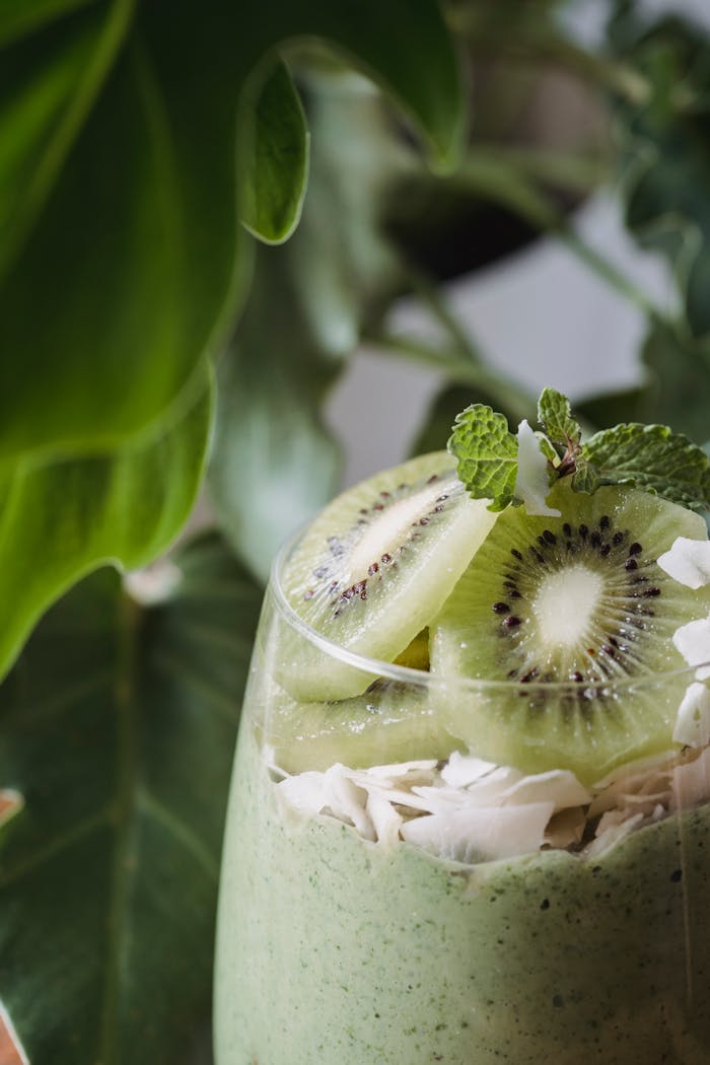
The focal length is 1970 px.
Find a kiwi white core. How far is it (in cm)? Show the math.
Pixel: (389, 530)
Edge pixels: (343, 581), (438, 483)
Size in pixels = √((438 − 343)² + (581 − 483)²) = 136 px
Actual size ≈ 2.2 cm
Distance = focal length × actual size ÷ size in pixels = 1970 × 2.2 ÷ 136 = 31.9 cm
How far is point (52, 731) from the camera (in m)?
0.415
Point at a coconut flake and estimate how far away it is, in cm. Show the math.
Pixel: (481, 832)
Edge pixels: (405, 838), (546, 826)
Size in pixels = √((546 − 405)² + (838 − 826)²) = 142 px
Actual size ≈ 2.0 cm
Distance = focal length × actual size ÷ size in pixels = 1970 × 2.0 ÷ 142 = 27.7 cm
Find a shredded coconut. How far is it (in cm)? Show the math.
Pixel: (533, 474)
Edge pixels: (522, 419), (539, 513)
Size in pixels = √((539 − 522)² + (513 − 419)²) = 96 px
Actual size ≈ 1.5 cm
Distance = focal length × actual size ÷ size in pixels = 1970 × 1.5 ÷ 96 = 30.8 cm
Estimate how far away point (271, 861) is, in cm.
30.7
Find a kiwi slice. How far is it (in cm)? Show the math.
Pixel: (375, 573)
Edge pixels: (288, 690), (452, 460)
Size in pixels = √((452 − 288)² + (690 − 460)²) = 282 px
Actual size ≈ 4.4 cm
Distance = focal length × actual size ÷ size in pixels = 1970 × 4.4 ÷ 282 = 30.7 cm
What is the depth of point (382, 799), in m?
0.283
